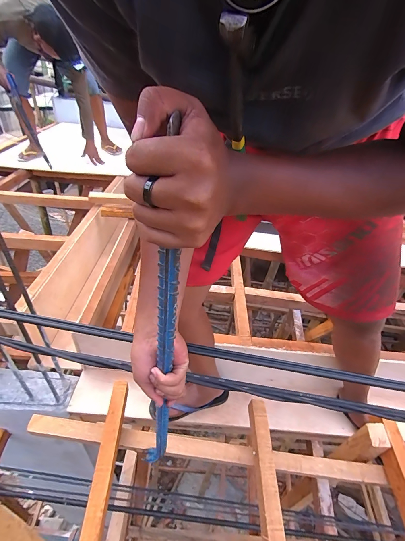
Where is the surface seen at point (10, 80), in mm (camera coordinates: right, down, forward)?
(-974, -964, 1384)

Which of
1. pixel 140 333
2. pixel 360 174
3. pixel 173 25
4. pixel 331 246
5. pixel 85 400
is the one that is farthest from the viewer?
pixel 85 400

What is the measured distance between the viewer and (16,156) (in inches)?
71.76

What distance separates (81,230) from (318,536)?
134.8 centimetres

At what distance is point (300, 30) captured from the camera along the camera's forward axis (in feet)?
0.595

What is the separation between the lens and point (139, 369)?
0.393 metres

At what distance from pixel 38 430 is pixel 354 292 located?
795 mm

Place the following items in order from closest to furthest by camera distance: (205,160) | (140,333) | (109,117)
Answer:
(205,160)
(140,333)
(109,117)

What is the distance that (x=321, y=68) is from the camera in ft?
0.651

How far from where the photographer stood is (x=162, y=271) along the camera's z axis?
10.53 inches

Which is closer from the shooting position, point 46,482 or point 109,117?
point 46,482

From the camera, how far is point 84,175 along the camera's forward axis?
1757 mm

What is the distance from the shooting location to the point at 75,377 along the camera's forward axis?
37.49 inches

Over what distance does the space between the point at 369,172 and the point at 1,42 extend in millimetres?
1963

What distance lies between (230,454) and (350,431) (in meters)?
0.455

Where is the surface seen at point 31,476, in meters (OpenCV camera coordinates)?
(-0.428, 0.514, 0.682)

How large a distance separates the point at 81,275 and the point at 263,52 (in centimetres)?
124.2

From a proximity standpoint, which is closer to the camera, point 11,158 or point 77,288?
point 77,288

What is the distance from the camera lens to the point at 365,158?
0.875 feet

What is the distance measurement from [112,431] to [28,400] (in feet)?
1.360

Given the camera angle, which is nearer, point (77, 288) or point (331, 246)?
point (331, 246)

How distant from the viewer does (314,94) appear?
214mm

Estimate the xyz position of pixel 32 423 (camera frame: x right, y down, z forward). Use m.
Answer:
(-0.416, 0.375, 0.669)
